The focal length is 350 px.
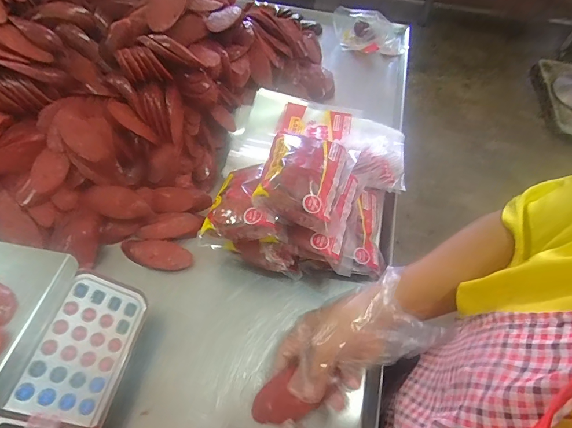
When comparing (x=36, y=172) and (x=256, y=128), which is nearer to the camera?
(x=36, y=172)

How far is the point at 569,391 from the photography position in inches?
6.75

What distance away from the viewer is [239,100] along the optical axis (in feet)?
1.901

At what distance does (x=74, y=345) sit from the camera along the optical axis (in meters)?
0.342

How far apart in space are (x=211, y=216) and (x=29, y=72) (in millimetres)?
336

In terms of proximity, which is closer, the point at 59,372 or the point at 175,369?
the point at 59,372

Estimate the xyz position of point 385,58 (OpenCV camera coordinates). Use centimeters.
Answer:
(21.4, -33.6, 76.1)

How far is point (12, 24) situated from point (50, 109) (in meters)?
0.146

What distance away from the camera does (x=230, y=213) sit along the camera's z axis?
0.412 m

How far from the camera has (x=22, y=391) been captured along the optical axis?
306 mm

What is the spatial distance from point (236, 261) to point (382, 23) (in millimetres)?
612

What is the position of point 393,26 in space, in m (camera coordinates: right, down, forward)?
(0.247, -0.430, 0.808)

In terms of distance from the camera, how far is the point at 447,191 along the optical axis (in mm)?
1738

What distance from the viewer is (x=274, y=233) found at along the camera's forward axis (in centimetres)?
39.4

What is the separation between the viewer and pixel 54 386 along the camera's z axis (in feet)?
1.056

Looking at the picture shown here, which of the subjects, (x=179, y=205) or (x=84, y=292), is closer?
(x=84, y=292)

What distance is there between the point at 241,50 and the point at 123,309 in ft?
1.421

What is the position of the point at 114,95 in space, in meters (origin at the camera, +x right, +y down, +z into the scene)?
(-0.246, -0.170, 0.507)

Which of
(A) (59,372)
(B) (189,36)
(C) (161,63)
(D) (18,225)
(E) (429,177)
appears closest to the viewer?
(A) (59,372)

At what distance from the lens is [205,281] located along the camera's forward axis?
455mm

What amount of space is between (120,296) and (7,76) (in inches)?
14.33

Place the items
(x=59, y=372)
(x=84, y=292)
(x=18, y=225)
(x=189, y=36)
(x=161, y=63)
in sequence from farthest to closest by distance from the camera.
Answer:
(x=189, y=36) → (x=161, y=63) → (x=18, y=225) → (x=84, y=292) → (x=59, y=372)

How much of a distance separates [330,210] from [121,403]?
302 mm
